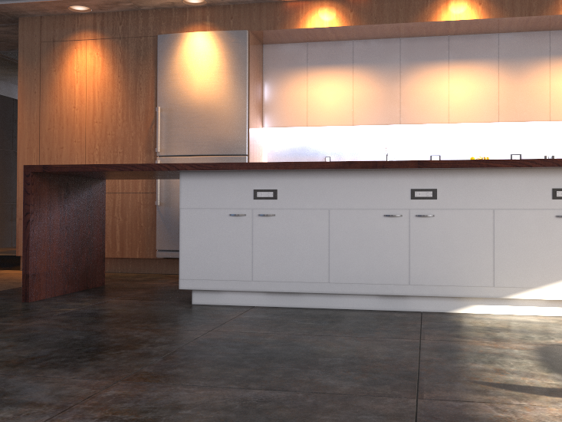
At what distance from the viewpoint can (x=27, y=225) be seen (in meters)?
4.77

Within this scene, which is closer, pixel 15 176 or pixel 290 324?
pixel 290 324

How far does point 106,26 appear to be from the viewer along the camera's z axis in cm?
706

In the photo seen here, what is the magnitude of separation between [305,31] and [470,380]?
15.9ft

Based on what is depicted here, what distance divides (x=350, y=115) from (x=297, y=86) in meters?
0.65

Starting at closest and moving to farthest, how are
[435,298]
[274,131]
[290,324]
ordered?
[290,324] → [435,298] → [274,131]

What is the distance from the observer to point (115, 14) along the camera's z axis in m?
7.04

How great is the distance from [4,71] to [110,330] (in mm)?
6692

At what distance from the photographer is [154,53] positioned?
6.95 meters

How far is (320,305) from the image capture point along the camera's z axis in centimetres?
451

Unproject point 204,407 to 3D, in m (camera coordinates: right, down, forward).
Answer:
(-0.25, 0.64, 2.23)

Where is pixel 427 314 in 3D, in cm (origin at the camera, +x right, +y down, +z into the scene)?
(91, 65, 423)

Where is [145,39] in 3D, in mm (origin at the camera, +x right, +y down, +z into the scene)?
(-1398, -1764, 6970)

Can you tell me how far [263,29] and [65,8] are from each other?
206 cm

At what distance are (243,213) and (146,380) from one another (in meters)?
2.10

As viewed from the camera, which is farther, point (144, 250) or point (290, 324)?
point (144, 250)

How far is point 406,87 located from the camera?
695 centimetres

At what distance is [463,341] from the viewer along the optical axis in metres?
3.38

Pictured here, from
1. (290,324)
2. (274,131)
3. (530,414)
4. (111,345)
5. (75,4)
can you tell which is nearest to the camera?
(530,414)

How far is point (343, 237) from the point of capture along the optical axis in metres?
4.42

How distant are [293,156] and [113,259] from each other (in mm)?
2208

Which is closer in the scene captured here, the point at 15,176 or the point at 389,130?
the point at 389,130

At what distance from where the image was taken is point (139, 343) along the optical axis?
3301 mm
